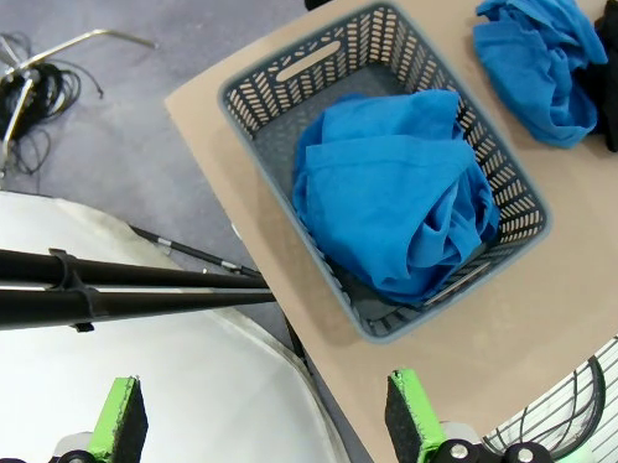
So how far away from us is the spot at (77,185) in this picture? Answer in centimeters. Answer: around 155.0 centimeters
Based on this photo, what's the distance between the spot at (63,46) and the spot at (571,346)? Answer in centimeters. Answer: around 172.5 centimeters
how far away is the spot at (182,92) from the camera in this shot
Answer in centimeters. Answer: around 58.3 centimeters
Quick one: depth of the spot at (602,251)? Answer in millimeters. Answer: around 508 millimeters
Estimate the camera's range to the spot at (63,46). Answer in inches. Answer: around 54.4 inches
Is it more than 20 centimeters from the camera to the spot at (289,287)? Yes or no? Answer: yes
